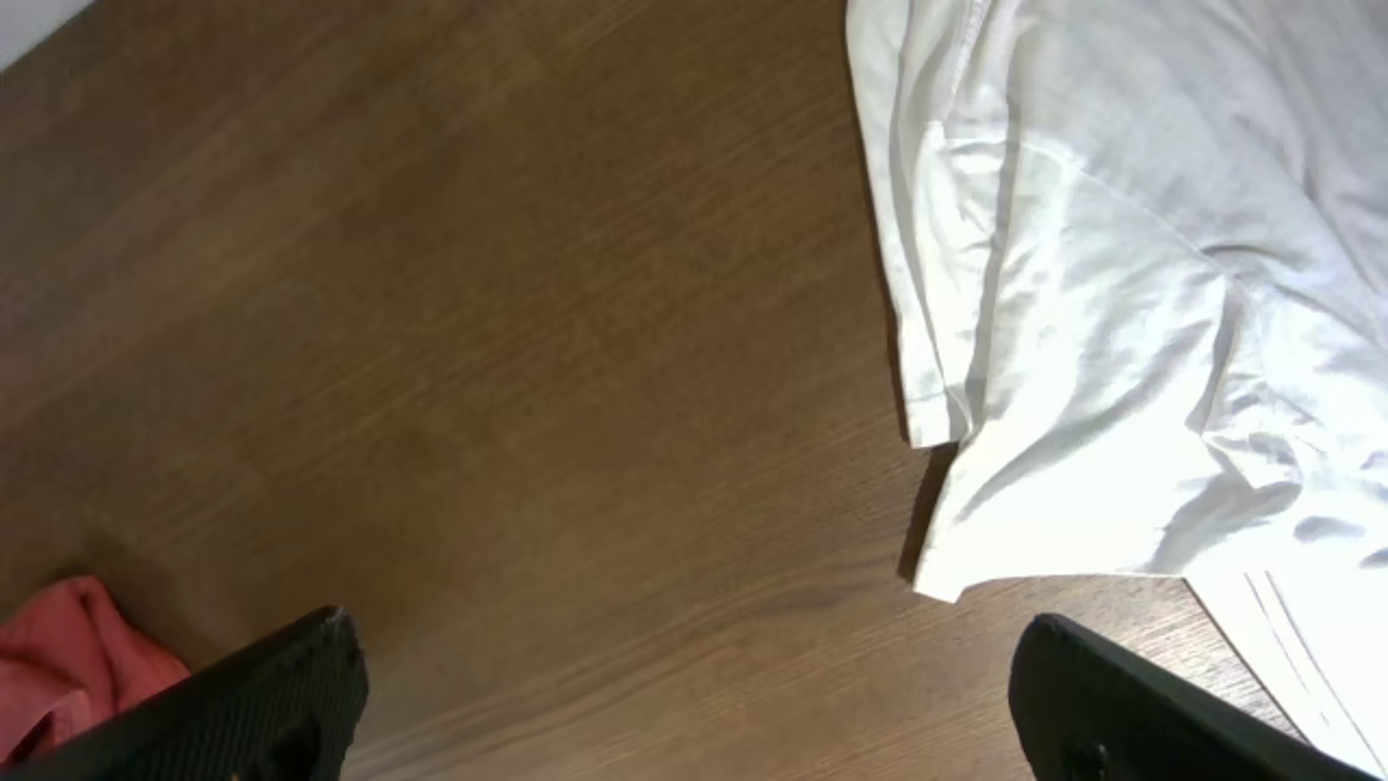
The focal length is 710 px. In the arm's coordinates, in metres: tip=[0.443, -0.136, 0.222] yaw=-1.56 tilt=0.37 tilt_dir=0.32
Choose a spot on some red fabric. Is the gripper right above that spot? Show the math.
Red fabric: at (83, 669)
Going straight down, the gripper lands at: (749, 424)
Offset right in the picture: about -0.350 m
Offset up in the picture: about -0.136 m
Picture right, in the arm's axes = (cos(yaw), sin(yaw)) = (cos(-1.56), sin(-1.56)) = (0.011, -1.000)
Picture up, in the arm's axes = (-sin(yaw), cos(yaw)) = (1.000, 0.011)
Move = offset right * picture right + offset up * picture up = -0.350 * (0.011, -1.000) + (-0.136) * (1.000, 0.011) = (-0.140, 0.349) m
Goal = tip + move = (0.443, -0.136) + (-0.140, 0.349) = (0.303, 0.213) m
Distance to move = sqrt((-0.140)^2 + 0.349^2) = 0.376 m
Lined up (within 0.02 m)? 0.376 >= 0.02, so no
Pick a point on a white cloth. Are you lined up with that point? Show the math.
White cloth: at (1124, 148)
Going straight down, the gripper lands at: (749, 424)
Offset right in the picture: about 0.152 m
Offset up in the picture: about 0.116 m
Picture right, in the arm's axes = (cos(yaw), sin(yaw)) = (cos(-1.56), sin(-1.56)) = (0.011, -1.000)
Picture up, in the arm's axes = (-sin(yaw), cos(yaw)) = (1.000, 0.011)
Move = offset right * picture right + offset up * picture up = 0.152 * (0.011, -1.000) + 0.116 * (1.000, 0.011) = (0.118, -0.151) m
Goal = tip + move = (0.443, -0.136) + (0.118, -0.151) = (0.561, -0.287) m
Distance to move = sqrt(0.118^2 + (-0.151)^2) = 0.192 m
Lined up (within 0.02 m)? 0.192 >= 0.02, so no
